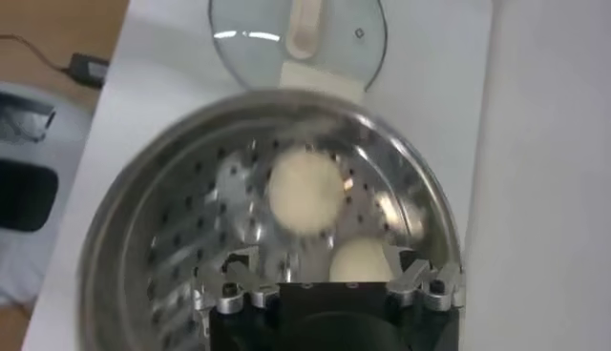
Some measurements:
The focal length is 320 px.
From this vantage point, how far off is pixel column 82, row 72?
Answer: 108.5 centimetres
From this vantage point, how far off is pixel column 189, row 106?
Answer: 44.3 centimetres
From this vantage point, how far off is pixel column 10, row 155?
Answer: 80.9 centimetres
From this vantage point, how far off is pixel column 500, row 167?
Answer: 49.8 centimetres
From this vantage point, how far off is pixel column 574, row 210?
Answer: 38.0 centimetres
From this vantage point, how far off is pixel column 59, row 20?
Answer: 110.3 centimetres
